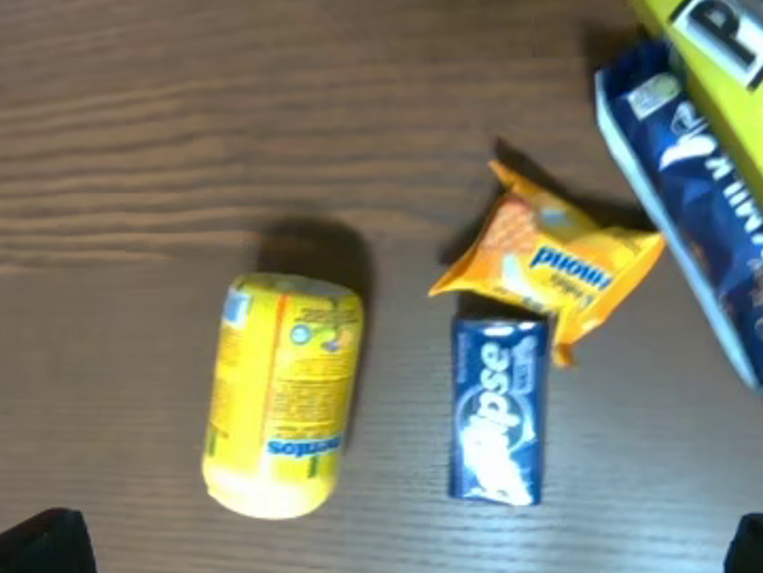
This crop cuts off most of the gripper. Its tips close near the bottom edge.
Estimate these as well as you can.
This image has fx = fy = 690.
[request] Gripper needs to go left or right to reach the blue packet seen at (x=696, y=196)? Reply in plain English.
[reply] Right!
[request] In gripper-forward terms, how far away is the blue packet seen at (x=696, y=196) from the tips (inches)? Reply in plain English.
[reply] Around 6.9 inches to go.
